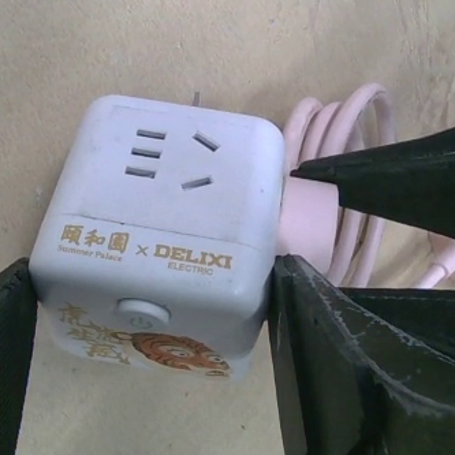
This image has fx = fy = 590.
What does the plug near x=152, y=256 measure across in cm?
Roughly 5.5 centimeters.
Where along the depth axis is the plug near x=152, y=256, counting from the camera in cm?
Somewhere near 13.2 centimeters.
